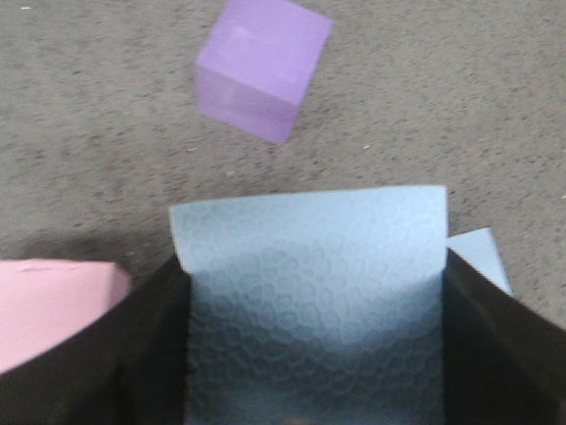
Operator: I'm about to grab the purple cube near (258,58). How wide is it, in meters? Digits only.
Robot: 0.058
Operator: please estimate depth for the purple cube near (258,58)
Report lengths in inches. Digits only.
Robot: 10.2
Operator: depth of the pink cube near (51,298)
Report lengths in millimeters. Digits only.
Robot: 202
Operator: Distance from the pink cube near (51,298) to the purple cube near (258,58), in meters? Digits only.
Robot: 0.150
